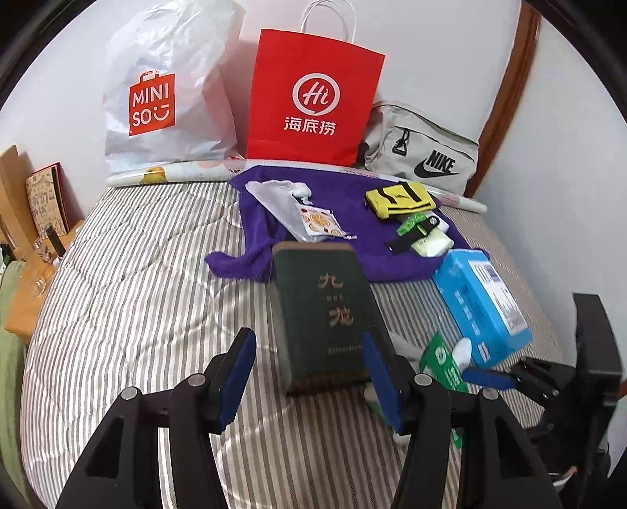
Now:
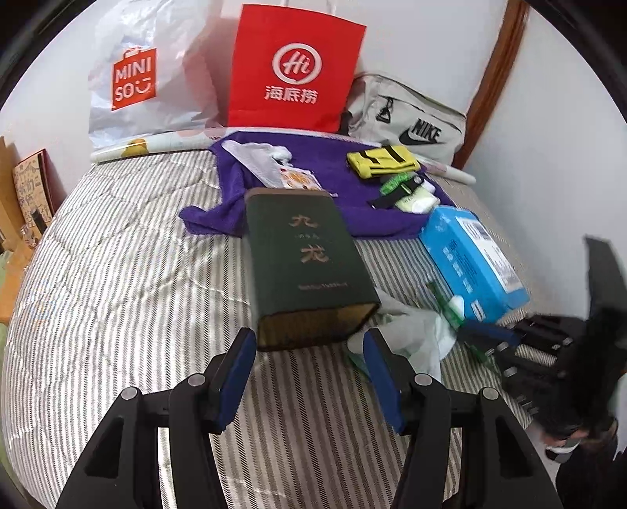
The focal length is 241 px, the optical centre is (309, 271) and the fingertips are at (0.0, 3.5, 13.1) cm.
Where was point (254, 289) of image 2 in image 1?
[287, 352]
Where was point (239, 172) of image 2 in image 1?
[262, 215]
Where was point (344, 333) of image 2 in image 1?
[363, 379]
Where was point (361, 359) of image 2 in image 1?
[376, 404]
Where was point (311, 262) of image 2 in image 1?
[339, 326]
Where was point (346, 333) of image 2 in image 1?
[365, 379]
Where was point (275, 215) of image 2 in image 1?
[303, 274]
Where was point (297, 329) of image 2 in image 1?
[321, 380]
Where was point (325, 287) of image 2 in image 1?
[351, 350]
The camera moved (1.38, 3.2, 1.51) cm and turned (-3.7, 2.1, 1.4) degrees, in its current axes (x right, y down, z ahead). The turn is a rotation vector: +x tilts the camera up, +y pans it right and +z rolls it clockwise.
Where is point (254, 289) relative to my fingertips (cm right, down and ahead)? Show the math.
In image 1: (287, 352)
Lens distortion: small
Corrected for the turn = (287, 352) rotated by (3.7, -2.1, -1.4) degrees = (280, 336)
Disparity in y = 336 - 289 = 47 px
Pixels from centre = 336 - 271 = 65 px
Depth = (focal length × move down - pixels from centre × move ahead) / disparity = (241 × 3.2 - 65 × 1.51) / 47 = (771.2 - 98.15) / 47 = 673.05 / 47 = 14.3 cm
Right of the camera = (x - centre x) × depth / focal length = (254 - 309) × 14.3 / 241 = -3.3 cm
Down from the camera = (y - centre y) × depth / focal length = (289 - 271) × 14.3 / 241 = 1.1 cm
Offset = (right, down, depth) - fingertips = (-3.3, 1.1, 14.3) - (0.0, 3.5, 13.1) = (-3.3, -2.4, 1.2) cm
If I closed now, would that point be between the fingertips? no
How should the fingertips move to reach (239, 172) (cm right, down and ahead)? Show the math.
In image 1: (262, 215)
Lens distortion: too large to triangulate
Depth by eye ≈ 25.0 cm
Right of the camera ≈ -8.0 cm
Down from the camera ≈ -11.2 cm
Offset = (right, down, depth) - fingertips = (-8.0, -11.2, 25.0) - (0.0, 3.5, 13.1) = (-8.0, -14.7, 11.9) cm
If I closed now, would that point be between the fingertips? no
